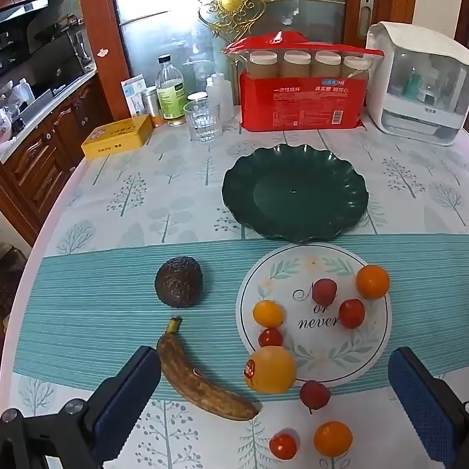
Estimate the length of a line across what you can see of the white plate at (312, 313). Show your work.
Physical size: about 20.9 cm
Edges: (246, 273), (384, 349)
Apparent size = sqrt((384 - 246)^2 + (349 - 273)^2) = 158 px
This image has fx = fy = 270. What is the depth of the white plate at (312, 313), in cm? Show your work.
Distance = focal length * physical size / apparent size = 270 * 20.9 / 158 = 35.7 cm
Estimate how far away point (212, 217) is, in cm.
43.0
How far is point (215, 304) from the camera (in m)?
0.349
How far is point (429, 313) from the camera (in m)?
0.336
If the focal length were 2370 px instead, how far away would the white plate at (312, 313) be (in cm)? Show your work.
Distance = focal length * physical size / apparent size = 2370 * 20.9 / 158 = 313.5 cm
